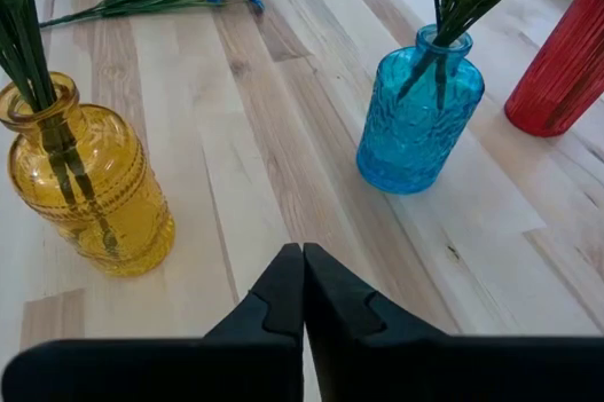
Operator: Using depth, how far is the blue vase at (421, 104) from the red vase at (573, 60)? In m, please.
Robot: 0.137 m
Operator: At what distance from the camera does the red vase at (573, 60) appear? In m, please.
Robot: 0.256 m
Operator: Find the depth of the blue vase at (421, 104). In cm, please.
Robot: 21.6 cm
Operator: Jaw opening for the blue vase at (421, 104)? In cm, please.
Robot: 5.9 cm
